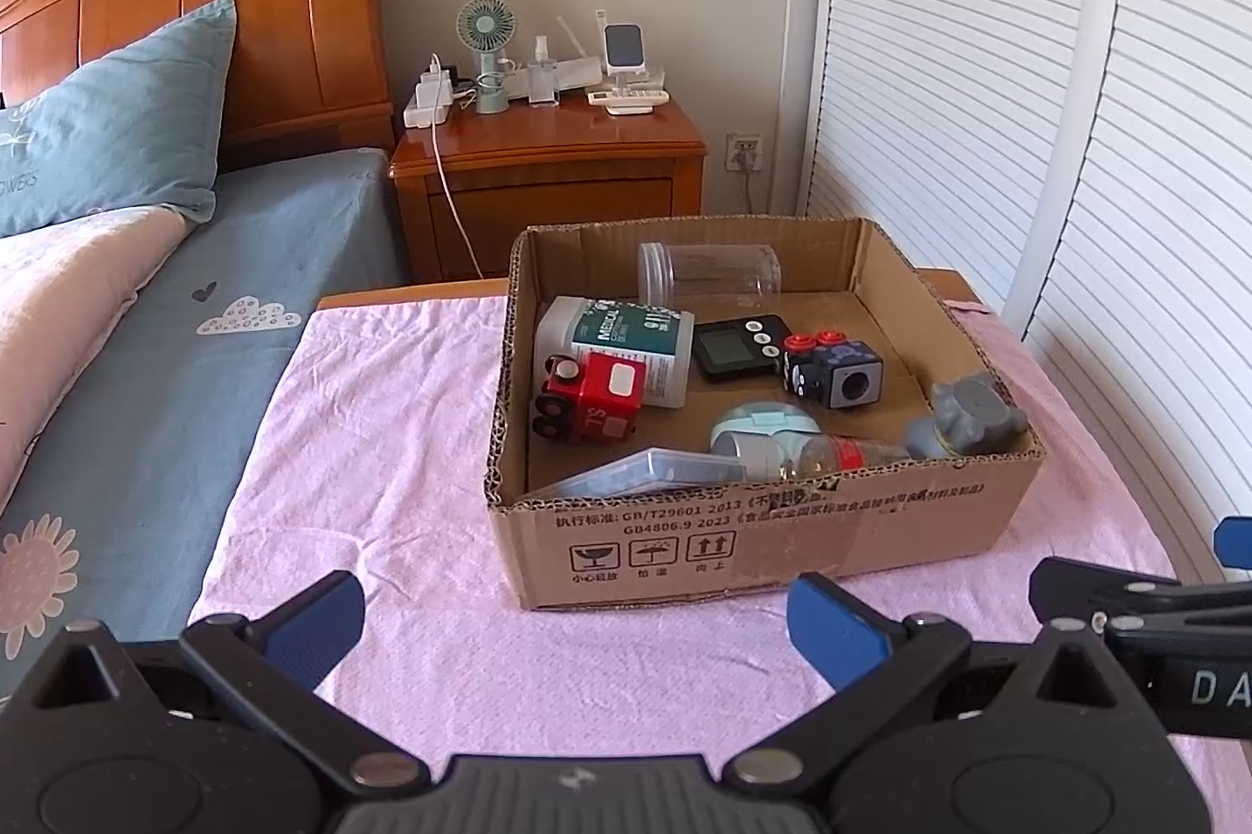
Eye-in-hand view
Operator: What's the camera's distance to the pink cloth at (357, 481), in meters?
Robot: 0.359 m
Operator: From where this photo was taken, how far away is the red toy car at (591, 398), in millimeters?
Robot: 304 mm
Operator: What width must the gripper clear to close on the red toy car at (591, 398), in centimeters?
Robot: 4.8 cm
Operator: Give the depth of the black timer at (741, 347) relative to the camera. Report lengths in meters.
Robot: 0.395 m
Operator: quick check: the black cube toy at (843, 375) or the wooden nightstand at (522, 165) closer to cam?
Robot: The black cube toy
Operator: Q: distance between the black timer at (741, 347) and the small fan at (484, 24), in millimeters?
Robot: 864 mm
